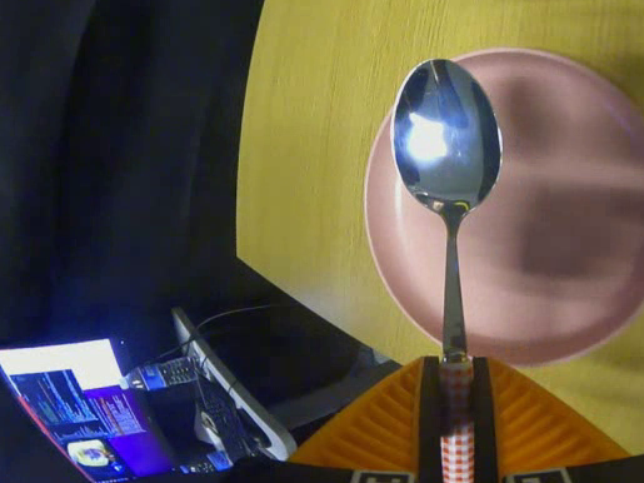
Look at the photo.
Identify the one closer to the camera: the pink plate at (x=575, y=237) or the surface at (x=360, y=293). -> The pink plate at (x=575, y=237)
which one closer to camera, the surface at (x=191, y=355) or the surface at (x=414, y=63)? -> The surface at (x=414, y=63)
Tell me how far it is between the pink plate at (x=575, y=237) and the surface at (x=509, y=272). Answer in cm. Round it. Say it as you would aloud. -> Five centimetres
What distance is there between the surface at (x=414, y=63) and the surface at (x=563, y=329), in cm? Round it. Say it as you would aloud. -> Twenty-four centimetres
What depth does the camera see the surface at (x=327, y=164) at, in cm? Round it. Say it as you would aloud. -> Thirty-eight centimetres
How far would I have to move to get from the surface at (x=191, y=355) to the surface at (x=360, y=293) in a straight line, in cm? Round it. Say it as you would aloud. -> Seventy-two centimetres
